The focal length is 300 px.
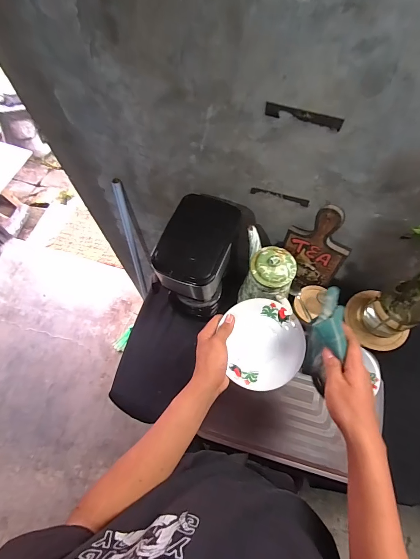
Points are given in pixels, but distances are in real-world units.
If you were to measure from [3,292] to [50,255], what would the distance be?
0.312 meters

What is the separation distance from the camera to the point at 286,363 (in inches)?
19.41

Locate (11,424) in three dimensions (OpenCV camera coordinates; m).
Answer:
(-0.819, 0.605, 1.239)

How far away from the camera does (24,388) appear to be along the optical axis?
132.7 cm

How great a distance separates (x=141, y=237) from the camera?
928mm

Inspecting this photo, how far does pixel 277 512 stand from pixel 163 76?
619 mm

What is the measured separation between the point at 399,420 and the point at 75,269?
157.0 centimetres

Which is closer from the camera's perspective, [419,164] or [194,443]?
[419,164]

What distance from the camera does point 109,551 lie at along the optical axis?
26.7cm

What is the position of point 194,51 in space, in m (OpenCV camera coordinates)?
(-0.021, -0.316, 0.439)

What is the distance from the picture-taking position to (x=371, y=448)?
1.149 ft

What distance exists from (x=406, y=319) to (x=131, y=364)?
2.177 ft

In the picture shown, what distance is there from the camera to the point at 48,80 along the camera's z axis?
0.547 m

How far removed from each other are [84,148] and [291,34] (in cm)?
49.0

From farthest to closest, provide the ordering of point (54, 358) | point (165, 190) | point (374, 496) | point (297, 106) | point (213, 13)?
point (54, 358) > point (165, 190) > point (297, 106) > point (213, 13) > point (374, 496)

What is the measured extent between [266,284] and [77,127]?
0.504 m

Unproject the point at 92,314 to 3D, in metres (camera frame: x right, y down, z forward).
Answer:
(-0.573, 0.179, 1.488)

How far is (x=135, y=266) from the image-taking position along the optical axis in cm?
101.8

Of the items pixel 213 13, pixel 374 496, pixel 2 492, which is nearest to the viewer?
pixel 374 496

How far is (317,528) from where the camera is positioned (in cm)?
40.4

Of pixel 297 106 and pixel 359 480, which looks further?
pixel 297 106

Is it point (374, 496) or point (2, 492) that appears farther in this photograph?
point (2, 492)

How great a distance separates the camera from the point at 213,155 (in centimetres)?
59.4
